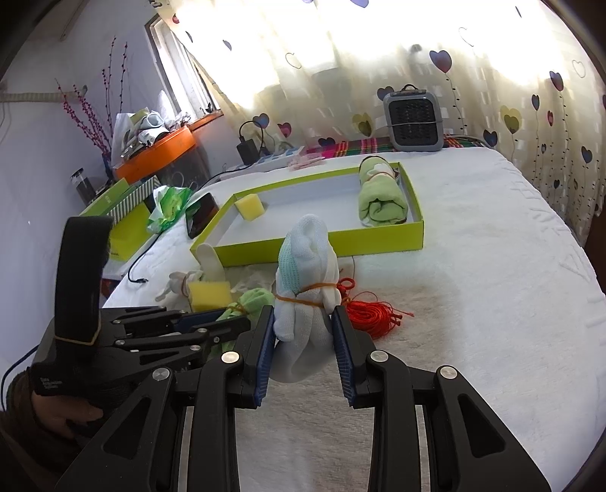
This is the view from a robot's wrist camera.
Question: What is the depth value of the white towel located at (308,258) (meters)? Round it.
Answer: approx. 0.10 meters

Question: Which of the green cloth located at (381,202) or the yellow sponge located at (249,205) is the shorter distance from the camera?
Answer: the green cloth

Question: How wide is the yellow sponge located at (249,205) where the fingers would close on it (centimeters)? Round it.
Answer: approx. 4 centimeters

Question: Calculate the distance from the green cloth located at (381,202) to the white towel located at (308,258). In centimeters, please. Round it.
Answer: approx. 16 centimeters

